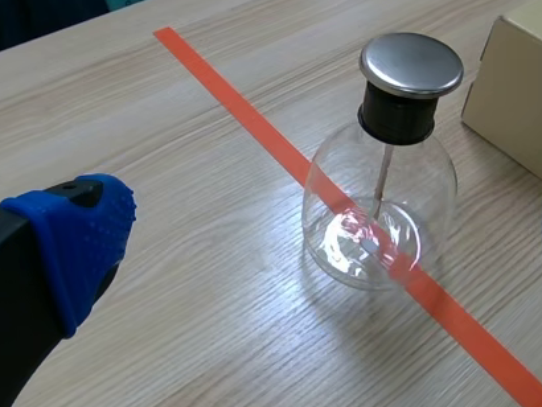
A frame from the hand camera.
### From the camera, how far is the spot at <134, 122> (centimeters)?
That's 44 centimeters.

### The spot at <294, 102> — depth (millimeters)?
Around 449 millimeters.

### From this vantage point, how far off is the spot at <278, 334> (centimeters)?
About 32 centimeters from the camera.

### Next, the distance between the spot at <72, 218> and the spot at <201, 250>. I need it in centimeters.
I'd say 27 centimeters.

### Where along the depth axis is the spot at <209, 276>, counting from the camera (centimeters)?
Maybe 35 centimeters.

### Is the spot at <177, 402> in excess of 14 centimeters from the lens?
Yep.

